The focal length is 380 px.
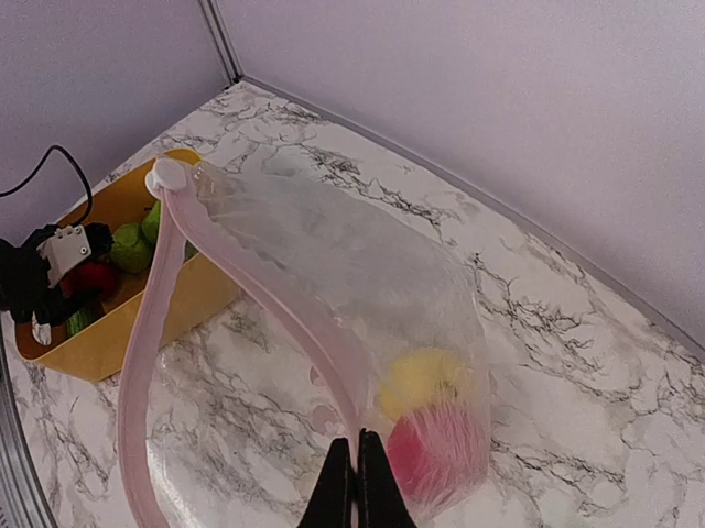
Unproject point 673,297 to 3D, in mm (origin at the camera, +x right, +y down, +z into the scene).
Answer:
(385, 43, 325)

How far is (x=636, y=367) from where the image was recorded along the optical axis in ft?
1.04

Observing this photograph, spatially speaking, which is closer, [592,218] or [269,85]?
[592,218]

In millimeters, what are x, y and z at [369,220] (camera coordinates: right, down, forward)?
(33, -50, 471)

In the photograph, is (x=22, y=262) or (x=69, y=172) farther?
(x=69, y=172)

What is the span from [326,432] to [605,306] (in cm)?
33.9

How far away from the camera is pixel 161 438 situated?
1.187 feet

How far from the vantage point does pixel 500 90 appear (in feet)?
1.20

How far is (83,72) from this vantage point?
22.34 inches

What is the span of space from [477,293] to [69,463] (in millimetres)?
550

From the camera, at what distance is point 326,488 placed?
0.07 metres

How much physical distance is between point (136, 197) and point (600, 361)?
60.8cm

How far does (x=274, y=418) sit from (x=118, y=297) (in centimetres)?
28.6

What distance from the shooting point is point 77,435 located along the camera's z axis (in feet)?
1.22

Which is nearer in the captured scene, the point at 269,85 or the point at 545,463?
the point at 545,463

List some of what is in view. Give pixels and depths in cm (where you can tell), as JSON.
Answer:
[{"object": "yellow bin", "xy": [100, 352], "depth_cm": 35.7}, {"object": "clear zip-top bag", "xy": [364, 253]}, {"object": "white slider", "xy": [169, 177]}]

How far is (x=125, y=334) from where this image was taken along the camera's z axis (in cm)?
35.8

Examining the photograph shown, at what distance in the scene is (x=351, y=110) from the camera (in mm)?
603
